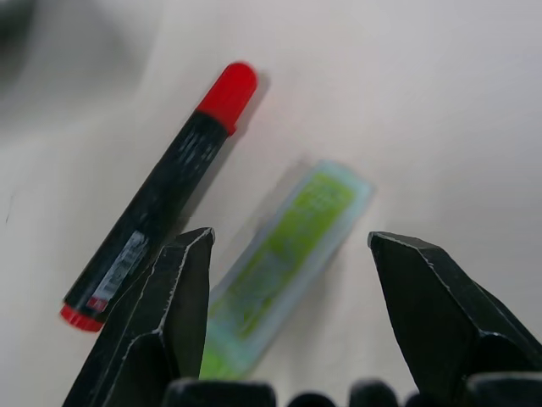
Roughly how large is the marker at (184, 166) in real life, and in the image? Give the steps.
Real size ≈ 12.6 cm
Edges: (75, 326), (252, 69)
Size in pixels = sqrt((252 - 75)^2 + (326 - 69)^2) = 312 px
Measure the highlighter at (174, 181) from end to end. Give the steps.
Real size ≈ 12.5 cm
Edges: (74, 326), (252, 70)
Size in pixels = sqrt((252 - 74)^2 + (326 - 70)^2) = 312 px
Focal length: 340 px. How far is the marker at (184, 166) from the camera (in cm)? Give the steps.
Depth = focal length * real size / size in pixels = 340 * 12.6 / 312 = 13.7 cm
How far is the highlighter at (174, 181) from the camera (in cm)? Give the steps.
Depth = focal length * real size / size in pixels = 340 * 12.5 / 312 = 13.6 cm
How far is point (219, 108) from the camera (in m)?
0.140
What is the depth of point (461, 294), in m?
0.065
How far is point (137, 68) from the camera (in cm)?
17.0
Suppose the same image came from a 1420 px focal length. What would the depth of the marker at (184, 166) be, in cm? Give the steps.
Depth = focal length * real size / size in pixels = 1420 * 12.6 / 312 = 57.3 cm
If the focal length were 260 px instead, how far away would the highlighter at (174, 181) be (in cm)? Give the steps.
Depth = focal length * real size / size in pixels = 260 * 12.5 / 312 = 10.4 cm
